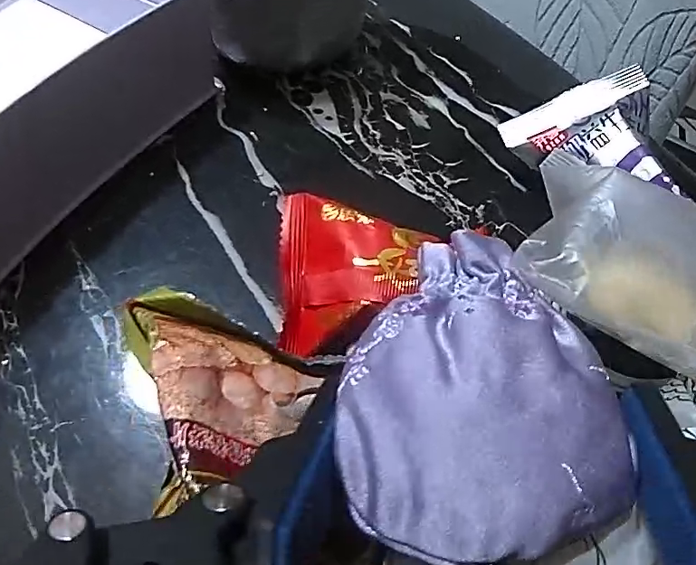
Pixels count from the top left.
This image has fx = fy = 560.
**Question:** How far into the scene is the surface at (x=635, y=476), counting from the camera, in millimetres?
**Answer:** 94 mm

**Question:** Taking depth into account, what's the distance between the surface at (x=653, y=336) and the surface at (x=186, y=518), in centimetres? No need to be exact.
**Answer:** 11 cm

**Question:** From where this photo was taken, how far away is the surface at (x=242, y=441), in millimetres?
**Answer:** 109 mm

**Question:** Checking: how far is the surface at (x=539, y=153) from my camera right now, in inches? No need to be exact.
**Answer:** 8 in

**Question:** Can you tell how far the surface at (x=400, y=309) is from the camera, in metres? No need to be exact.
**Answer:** 0.11 m

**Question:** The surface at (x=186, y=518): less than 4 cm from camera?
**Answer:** no

